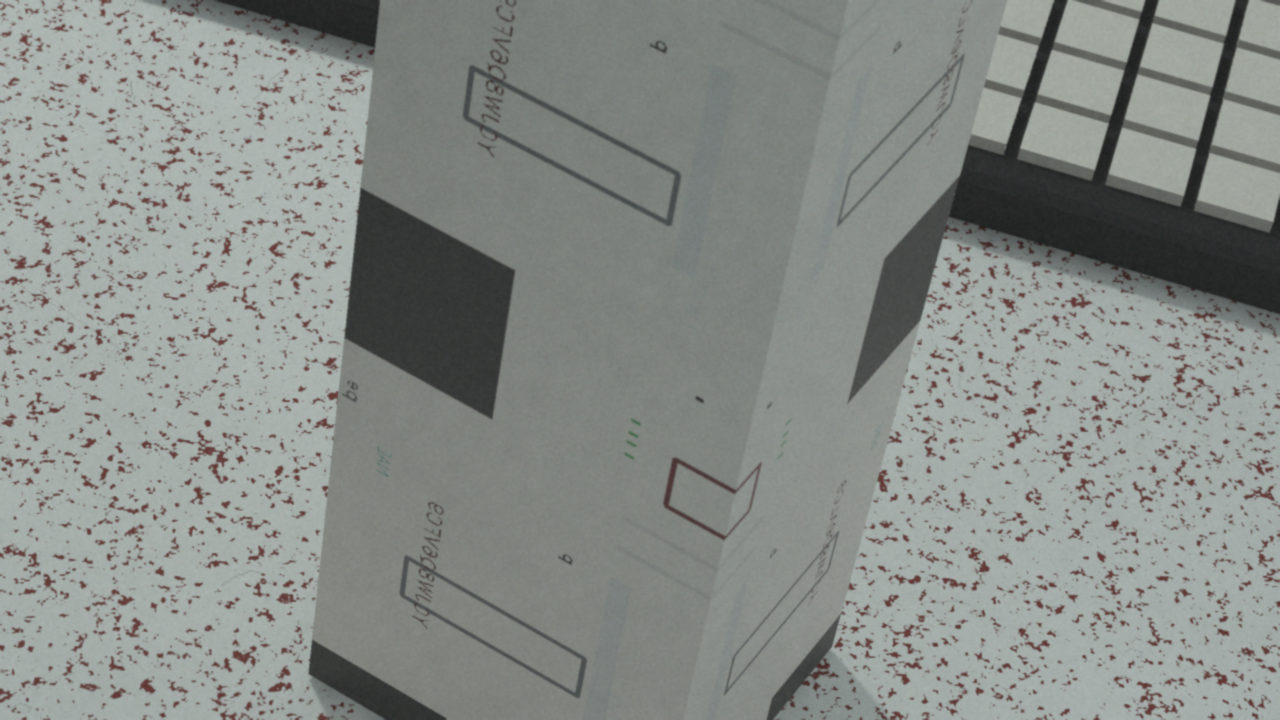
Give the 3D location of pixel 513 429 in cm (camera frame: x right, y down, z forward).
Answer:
(-2.0, 1.1, 53.6)

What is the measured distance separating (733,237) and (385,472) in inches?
3.88

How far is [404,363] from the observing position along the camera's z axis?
1.775ft

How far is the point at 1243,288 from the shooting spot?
0.70 metres

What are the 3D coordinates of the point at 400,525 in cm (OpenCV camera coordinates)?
(-4.0, 2.7, 56.5)

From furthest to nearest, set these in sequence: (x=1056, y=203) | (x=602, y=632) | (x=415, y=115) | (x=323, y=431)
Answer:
(x=1056, y=203), (x=323, y=431), (x=602, y=632), (x=415, y=115)

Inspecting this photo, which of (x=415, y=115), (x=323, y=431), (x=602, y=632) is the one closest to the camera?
(x=415, y=115)

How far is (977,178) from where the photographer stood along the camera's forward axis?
706 millimetres

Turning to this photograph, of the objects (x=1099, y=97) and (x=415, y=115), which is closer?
(x=415, y=115)

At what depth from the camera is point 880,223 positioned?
516 mm

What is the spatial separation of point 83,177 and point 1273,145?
0.25 meters

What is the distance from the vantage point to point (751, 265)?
48.7 cm

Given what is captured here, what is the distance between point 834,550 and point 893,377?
0.124 feet

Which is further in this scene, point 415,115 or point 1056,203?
point 1056,203

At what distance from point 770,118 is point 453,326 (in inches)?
3.21

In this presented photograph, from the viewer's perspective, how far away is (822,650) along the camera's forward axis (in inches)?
24.39

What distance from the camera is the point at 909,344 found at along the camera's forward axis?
568 mm

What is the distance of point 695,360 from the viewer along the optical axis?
0.50 m

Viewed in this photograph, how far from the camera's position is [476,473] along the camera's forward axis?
54.7 cm

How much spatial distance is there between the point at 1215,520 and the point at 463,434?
0.18 metres

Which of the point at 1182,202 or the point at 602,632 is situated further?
the point at 1182,202

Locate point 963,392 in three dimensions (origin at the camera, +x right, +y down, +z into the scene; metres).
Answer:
(0.064, 0.006, 0.679)
